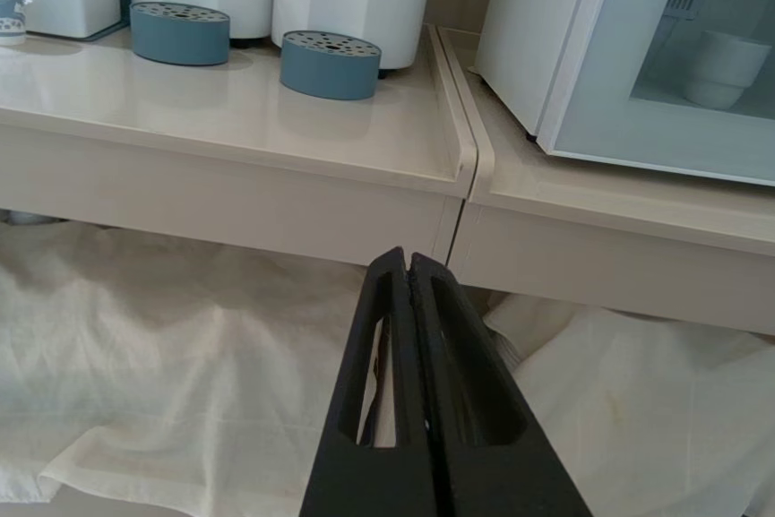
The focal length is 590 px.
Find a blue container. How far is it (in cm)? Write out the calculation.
Location: (179, 30)
Endpoints: (133, 33), (228, 33)
Span in the image = 228 - 133 = 95 px
Actual span ≈ 11.2 cm
Depth = focal length * actual span / span in the image = 590 * 11.2 / 95 = 69.6 cm
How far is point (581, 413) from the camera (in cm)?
80.0
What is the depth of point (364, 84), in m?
0.692
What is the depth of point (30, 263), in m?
0.826
